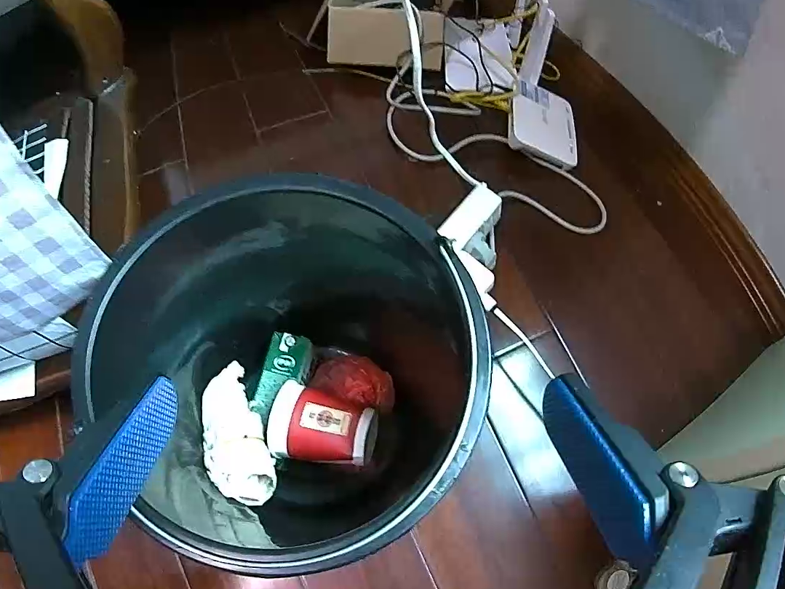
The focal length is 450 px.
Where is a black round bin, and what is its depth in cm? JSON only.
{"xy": [470, 301], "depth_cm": 24.2}
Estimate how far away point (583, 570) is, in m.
0.335
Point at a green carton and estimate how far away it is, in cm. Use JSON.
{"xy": [282, 368], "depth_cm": 41.4}
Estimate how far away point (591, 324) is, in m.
0.485
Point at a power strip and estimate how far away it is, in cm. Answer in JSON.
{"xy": [471, 220], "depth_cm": 48.1}
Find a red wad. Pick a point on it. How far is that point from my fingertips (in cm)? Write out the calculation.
Where the fingertips would meet: pixel (360, 371), depth ≈ 12.9 cm
Red wad: pixel (355, 378), depth ≈ 41.7 cm
Forward = object depth - fingertip depth = 41.7 - 12.9 = 28.8 cm
Right of the fingertips ≈ -0.3 cm
Down from the fingertips ≈ 8.9 cm
Total distance = √(forward² + right² + down²) = √(28.8² + (-0.3)² + 8.9²) = 30.1 cm
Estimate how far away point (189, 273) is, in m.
0.315
